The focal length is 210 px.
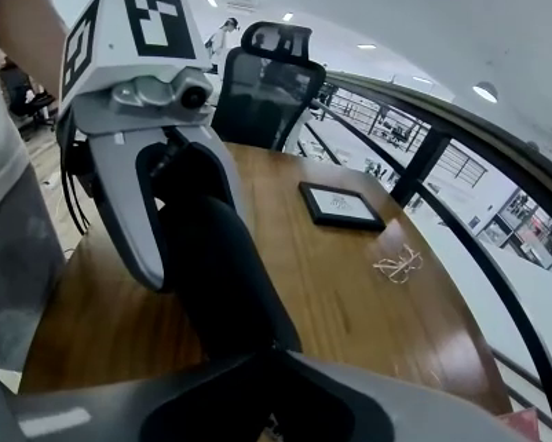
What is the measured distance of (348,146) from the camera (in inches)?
142.74

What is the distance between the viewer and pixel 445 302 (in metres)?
0.267

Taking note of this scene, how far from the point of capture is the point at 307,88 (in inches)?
32.63

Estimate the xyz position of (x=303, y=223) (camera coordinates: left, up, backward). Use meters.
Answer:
(-0.043, -0.004, -0.325)

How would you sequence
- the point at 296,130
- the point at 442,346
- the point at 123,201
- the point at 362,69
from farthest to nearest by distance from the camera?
1. the point at 362,69
2. the point at 296,130
3. the point at 442,346
4. the point at 123,201

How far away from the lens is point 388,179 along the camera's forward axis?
3570 millimetres

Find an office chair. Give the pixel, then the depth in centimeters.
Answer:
[267,77], 87.0 centimeters

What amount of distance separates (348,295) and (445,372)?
0.543 feet

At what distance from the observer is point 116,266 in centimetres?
18.6

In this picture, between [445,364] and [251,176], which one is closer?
[445,364]

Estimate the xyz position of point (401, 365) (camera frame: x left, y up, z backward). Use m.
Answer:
(-0.140, -0.156, -0.176)

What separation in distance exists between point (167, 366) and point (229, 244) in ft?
0.402

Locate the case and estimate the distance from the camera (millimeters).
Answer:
[220,270], 106 millimeters

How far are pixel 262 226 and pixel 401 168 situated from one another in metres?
0.534

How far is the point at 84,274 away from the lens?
16.6cm

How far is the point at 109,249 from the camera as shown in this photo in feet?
0.650

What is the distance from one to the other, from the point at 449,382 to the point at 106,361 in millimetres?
367

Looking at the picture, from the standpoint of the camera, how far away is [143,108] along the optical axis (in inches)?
4.25

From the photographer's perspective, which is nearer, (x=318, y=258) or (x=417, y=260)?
(x=318, y=258)
